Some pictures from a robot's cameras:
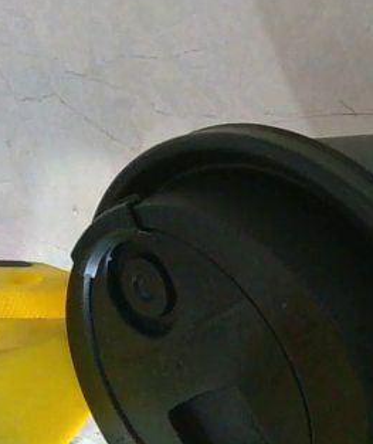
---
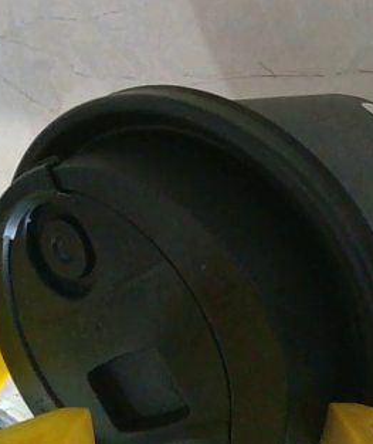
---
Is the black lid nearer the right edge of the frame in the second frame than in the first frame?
No.
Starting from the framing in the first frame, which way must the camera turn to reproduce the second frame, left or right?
Right.
